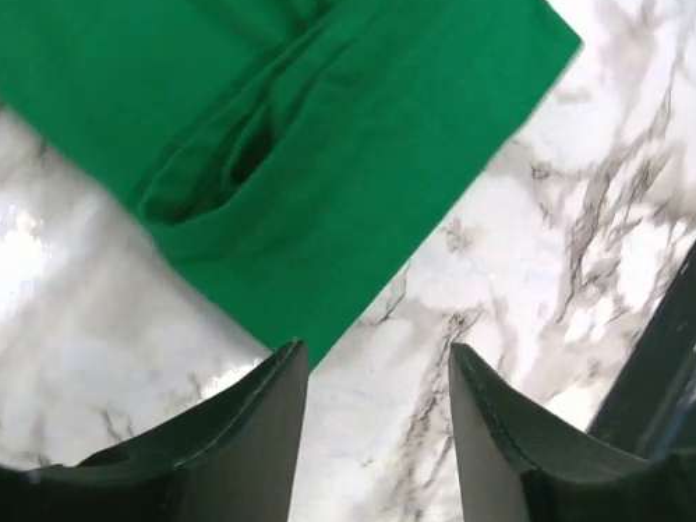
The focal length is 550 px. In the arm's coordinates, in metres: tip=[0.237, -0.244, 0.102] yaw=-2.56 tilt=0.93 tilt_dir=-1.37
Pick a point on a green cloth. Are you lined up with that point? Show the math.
Green cloth: at (288, 106)
Spot straight below the gripper: (301, 329)
Error right in the picture: about -0.005 m
Error up in the picture: about 0.086 m
Picture right, in the arm's axes = (cos(yaw), sin(yaw)) = (cos(-2.56), sin(-2.56)) = (-0.836, -0.549)
Picture up, in the arm's axes = (-sin(yaw), cos(yaw)) = (0.549, -0.836)
Move = error right * picture right + error up * picture up = -0.005 * (-0.836, -0.549) + 0.086 * (0.549, -0.836) = (0.051, -0.069) m
New position = tip + move = (0.237, -0.244) + (0.051, -0.069) = (0.288, -0.313) m
Length of the move = sqrt(0.051^2 + (-0.069)^2) = 0.086 m
Lined up (within 0.02 m)? 0.086 >= 0.02, so no
